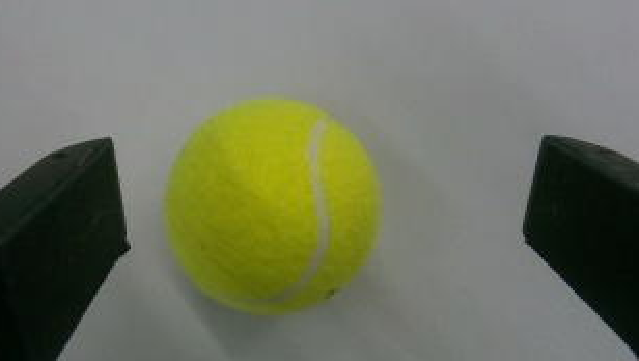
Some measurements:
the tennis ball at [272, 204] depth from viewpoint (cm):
11.3
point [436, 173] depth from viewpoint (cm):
18.3
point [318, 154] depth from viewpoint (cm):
11.8
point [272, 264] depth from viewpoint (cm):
11.6
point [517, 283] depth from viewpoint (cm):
17.3
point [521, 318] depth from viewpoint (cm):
16.9
